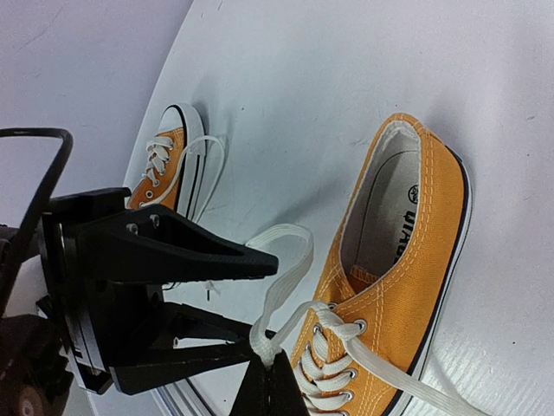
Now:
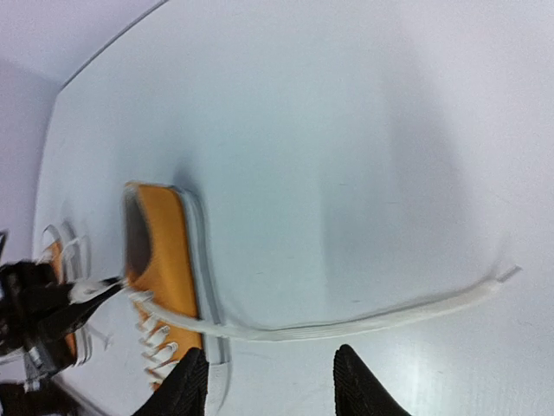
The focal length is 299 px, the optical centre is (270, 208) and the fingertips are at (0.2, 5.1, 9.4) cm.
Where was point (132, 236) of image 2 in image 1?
[357, 210]
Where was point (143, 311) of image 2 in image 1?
[338, 349]
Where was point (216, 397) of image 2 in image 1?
out of view
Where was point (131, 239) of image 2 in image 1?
[353, 215]
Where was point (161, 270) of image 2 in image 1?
[397, 296]
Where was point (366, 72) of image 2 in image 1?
out of view
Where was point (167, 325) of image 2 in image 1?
[359, 370]
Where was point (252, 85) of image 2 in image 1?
out of view
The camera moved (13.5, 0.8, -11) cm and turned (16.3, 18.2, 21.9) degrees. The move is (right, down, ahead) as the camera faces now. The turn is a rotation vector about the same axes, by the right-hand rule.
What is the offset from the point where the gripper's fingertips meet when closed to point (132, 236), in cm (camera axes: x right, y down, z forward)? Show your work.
In image 1: (357, 210)
Lens distortion: too large to triangulate
Estimated depth ~ 25.6 cm
Right of the camera ~ -12.8 cm
Down from the camera ~ 2.6 cm
Offset = (right, down, depth) - fingertips = (-12.8, 2.6, 25.6) - (0.2, 5.1, 9.4) = (-13.0, -2.5, 16.2) cm
Between the fingers? no
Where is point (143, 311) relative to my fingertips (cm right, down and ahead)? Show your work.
In image 1: (338, 349)
Lens distortion: too large to triangulate
Estimated depth ~ 23.4 cm
Right of the camera ~ -11.1 cm
Down from the camera ~ 9.0 cm
Offset = (right, down, depth) - fingertips = (-11.1, 9.0, 23.4) - (0.2, 5.1, 9.4) = (-11.3, 3.9, 14.0) cm
Between the fingers? no
